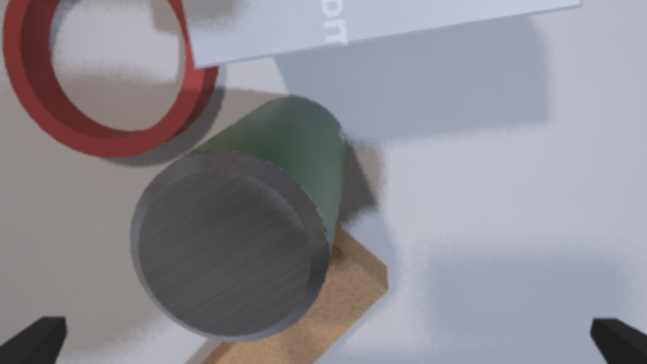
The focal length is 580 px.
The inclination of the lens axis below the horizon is 75°.
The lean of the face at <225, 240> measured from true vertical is 90°.
